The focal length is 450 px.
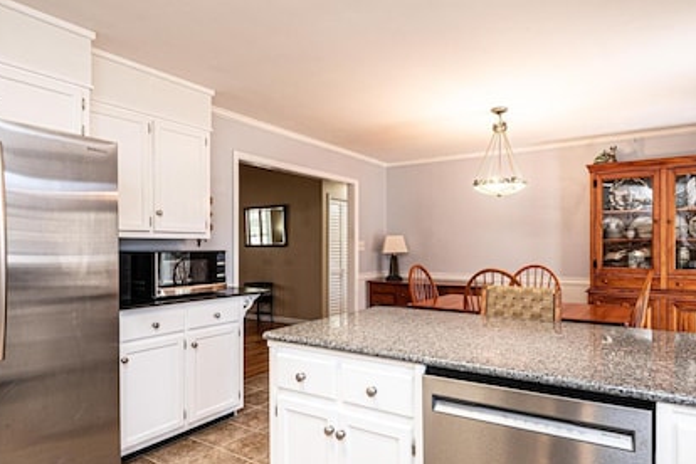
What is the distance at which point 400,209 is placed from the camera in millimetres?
6106

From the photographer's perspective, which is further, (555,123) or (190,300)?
(555,123)

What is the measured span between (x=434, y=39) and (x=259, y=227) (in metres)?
5.17

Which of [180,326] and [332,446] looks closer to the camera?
[332,446]

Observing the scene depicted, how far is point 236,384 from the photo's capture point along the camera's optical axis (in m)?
3.34

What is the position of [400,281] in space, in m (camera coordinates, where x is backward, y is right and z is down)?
(-5.59, 0.68, 0.63)

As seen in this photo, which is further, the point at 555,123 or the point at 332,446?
the point at 555,123

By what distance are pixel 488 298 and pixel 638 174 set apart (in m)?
2.44

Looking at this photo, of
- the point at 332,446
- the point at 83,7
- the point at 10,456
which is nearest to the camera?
the point at 332,446

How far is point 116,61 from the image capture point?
294 centimetres

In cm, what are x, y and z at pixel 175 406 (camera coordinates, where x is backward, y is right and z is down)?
(-290, -108, 111)

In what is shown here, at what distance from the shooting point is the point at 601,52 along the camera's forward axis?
8.77 ft

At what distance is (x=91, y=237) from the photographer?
2.22 meters

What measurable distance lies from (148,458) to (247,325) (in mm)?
4171

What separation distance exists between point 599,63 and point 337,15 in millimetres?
1727

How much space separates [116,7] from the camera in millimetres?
2335

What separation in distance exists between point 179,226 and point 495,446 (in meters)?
2.63

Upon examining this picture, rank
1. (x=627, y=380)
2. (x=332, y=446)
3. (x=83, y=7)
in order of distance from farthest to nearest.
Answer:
(x=83, y=7)
(x=332, y=446)
(x=627, y=380)

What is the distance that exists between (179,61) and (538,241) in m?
4.05

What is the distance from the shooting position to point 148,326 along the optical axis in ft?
9.02

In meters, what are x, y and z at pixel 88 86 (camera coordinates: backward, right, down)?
(-2.62, -1.41, -0.79)

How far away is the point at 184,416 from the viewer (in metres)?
2.95

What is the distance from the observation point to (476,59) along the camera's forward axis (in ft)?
9.23
